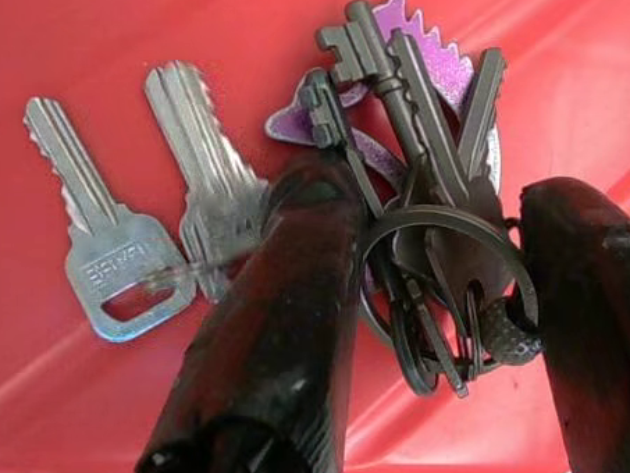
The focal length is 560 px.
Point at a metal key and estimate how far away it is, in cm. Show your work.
Position in the image: (118, 246)
Edges: (36, 98), (155, 326)
Size in pixels = sqrt((155 - 36)**2 + (326 - 98)**2) = 257 px
Actual size ~ 4.8 cm
Depth = focal length * actual size / size in pixels = 560 * 4.8 / 257 = 10.5 cm
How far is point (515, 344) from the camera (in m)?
0.093
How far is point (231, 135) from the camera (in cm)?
11.2
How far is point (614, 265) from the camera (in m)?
0.066
